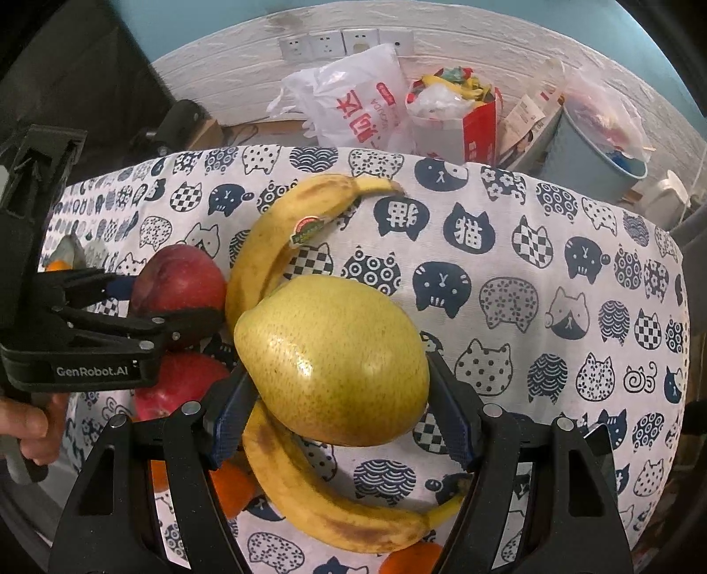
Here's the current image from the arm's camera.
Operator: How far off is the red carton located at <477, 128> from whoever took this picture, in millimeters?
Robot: approximately 400 mm
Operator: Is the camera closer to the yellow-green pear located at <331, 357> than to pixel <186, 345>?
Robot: yes
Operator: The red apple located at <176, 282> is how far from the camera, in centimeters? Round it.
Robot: approximately 14 cm
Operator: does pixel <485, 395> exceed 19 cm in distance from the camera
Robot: no
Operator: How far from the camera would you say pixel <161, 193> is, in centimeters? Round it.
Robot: approximately 23 cm
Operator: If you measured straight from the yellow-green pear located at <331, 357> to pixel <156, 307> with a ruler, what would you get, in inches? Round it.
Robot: approximately 5 in
